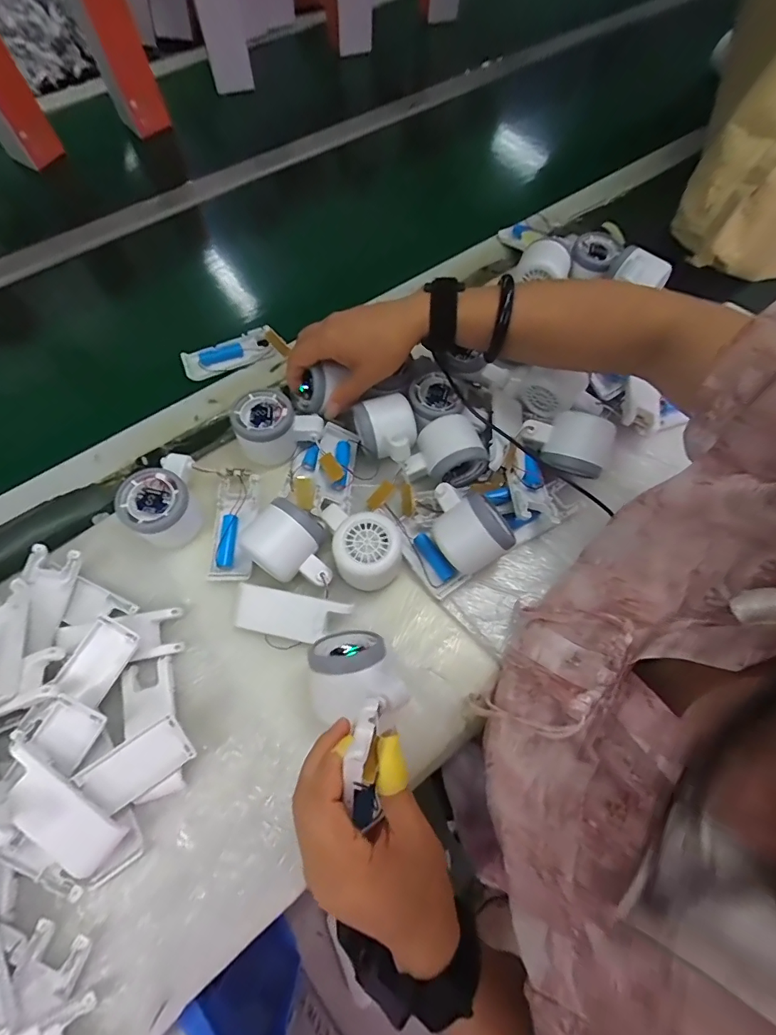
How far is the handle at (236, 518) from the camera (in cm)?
42.6
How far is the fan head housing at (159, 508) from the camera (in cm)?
41.5
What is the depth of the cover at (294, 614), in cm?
38.6
